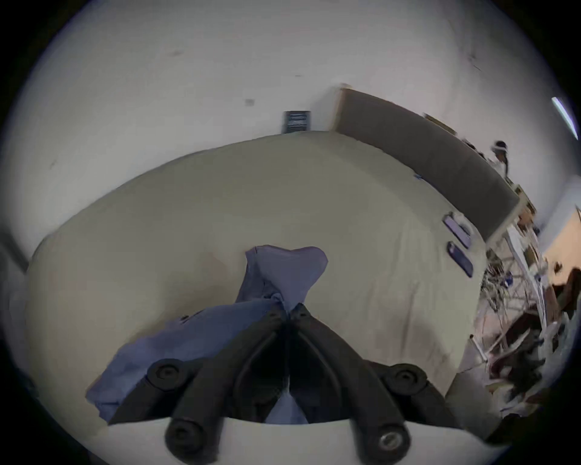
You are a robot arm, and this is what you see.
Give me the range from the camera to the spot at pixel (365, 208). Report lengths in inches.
~18.5 in
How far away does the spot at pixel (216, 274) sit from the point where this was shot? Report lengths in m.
~0.297 m
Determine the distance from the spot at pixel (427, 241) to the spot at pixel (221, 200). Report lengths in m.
~0.618 m
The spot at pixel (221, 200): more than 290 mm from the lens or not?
yep
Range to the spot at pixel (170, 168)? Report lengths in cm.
~53.4 cm
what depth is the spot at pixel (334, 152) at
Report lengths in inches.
~27.8 in
